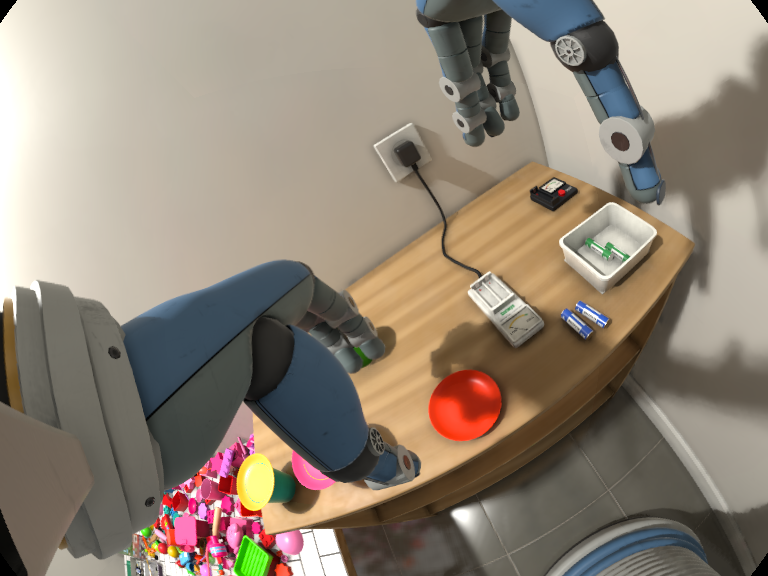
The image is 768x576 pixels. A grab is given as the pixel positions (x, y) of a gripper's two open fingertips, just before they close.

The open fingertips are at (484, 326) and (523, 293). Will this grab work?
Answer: Yes

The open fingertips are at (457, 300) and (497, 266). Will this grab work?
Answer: No

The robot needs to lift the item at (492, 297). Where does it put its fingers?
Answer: [[483, 324], [523, 293]]

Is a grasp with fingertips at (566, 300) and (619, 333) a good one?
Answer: Yes

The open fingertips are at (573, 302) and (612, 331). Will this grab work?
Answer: Yes

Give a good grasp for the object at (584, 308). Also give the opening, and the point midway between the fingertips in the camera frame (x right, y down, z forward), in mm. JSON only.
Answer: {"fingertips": [[569, 305], [614, 329]], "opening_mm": 71, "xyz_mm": [264, 37, 288]}

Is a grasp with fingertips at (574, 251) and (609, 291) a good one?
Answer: No

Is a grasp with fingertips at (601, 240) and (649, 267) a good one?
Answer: Yes

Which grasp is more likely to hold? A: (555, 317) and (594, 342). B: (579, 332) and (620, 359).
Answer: A

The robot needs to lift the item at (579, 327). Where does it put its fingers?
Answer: [[561, 309], [593, 344]]

